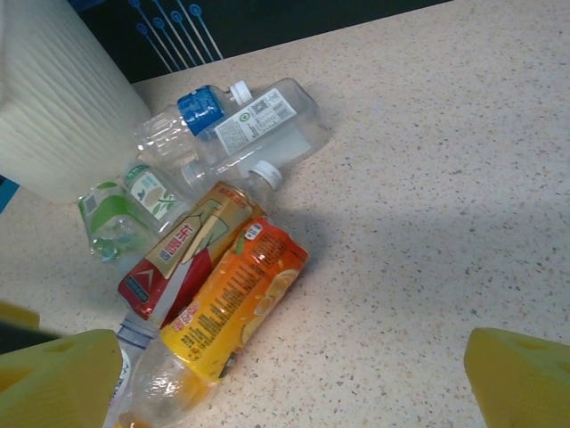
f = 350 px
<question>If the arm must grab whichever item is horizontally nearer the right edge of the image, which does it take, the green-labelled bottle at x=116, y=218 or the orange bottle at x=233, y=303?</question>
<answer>The orange bottle</answer>
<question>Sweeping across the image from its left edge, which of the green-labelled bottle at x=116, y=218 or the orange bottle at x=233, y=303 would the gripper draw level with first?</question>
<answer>The green-labelled bottle</answer>
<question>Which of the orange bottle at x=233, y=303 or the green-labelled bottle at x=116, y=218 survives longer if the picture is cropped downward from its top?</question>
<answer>The orange bottle</answer>
